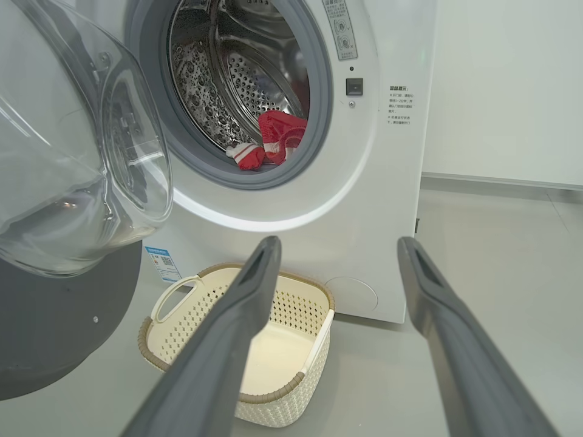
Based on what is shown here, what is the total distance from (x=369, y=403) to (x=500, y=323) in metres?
0.31

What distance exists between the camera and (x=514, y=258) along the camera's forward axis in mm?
669

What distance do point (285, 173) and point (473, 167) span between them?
721mm

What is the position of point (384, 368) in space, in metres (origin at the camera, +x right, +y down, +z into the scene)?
(0.158, 0.257, 0.494)

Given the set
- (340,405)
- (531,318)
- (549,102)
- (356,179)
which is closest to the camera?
(356,179)

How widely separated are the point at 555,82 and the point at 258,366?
3.128 ft

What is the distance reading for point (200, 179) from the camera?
527 millimetres

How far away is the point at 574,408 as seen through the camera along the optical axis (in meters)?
0.39

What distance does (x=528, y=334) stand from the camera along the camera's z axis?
1.650 ft

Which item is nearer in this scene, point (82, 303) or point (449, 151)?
point (82, 303)

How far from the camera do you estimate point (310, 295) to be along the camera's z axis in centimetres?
51.7

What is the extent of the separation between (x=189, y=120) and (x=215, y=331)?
541 millimetres

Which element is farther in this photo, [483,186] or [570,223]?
[483,186]

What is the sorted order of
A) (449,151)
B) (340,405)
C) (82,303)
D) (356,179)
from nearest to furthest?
(82,303) < (356,179) < (340,405) < (449,151)

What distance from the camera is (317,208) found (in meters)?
0.47

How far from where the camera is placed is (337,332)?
1.851 feet

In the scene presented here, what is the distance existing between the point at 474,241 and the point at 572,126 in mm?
412

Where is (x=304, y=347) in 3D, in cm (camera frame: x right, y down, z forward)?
(2.4, 23.6, 54.6)

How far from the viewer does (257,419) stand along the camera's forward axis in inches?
16.22

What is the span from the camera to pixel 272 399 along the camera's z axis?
1.160 feet

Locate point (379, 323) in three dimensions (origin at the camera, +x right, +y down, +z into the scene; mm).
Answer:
(172, 206, 569)

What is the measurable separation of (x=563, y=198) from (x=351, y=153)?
890 mm

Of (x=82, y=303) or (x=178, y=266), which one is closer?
(x=82, y=303)
